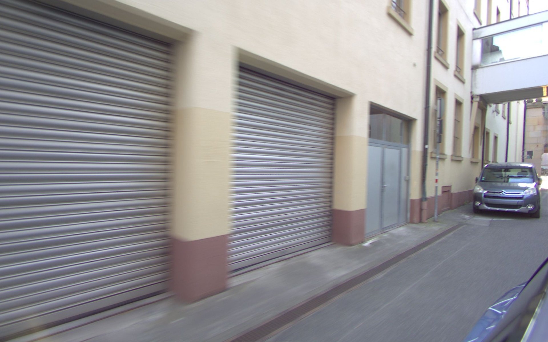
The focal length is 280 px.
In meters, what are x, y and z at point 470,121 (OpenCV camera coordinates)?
(8.37, -1.88, 11.85)

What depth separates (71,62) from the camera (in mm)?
2648

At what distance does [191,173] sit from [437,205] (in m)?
7.95

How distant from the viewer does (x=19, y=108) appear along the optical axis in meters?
2.40

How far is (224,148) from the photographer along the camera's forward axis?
337cm

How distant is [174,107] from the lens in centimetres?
330

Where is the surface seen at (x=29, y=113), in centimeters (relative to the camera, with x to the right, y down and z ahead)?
(-208, -45, 244)

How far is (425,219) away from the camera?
802 cm

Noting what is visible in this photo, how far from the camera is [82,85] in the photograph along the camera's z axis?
2.70 m

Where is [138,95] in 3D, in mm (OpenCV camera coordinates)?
(-1446, -769, 3116)

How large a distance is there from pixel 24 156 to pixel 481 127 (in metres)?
16.2

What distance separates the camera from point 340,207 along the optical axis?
563 centimetres

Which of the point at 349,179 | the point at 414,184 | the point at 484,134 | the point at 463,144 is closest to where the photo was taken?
the point at 349,179

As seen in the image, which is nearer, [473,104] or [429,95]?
[429,95]

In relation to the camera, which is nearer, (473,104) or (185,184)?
(185,184)

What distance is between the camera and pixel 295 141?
4823mm

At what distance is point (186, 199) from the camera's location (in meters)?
3.11

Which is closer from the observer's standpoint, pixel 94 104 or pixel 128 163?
pixel 94 104

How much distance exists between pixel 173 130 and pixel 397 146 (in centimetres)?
595

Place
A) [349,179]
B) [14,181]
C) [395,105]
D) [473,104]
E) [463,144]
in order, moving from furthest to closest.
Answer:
1. [473,104]
2. [463,144]
3. [395,105]
4. [349,179]
5. [14,181]

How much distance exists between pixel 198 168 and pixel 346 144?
338cm

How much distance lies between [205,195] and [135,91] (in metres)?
1.30

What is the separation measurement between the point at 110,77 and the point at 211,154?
126cm
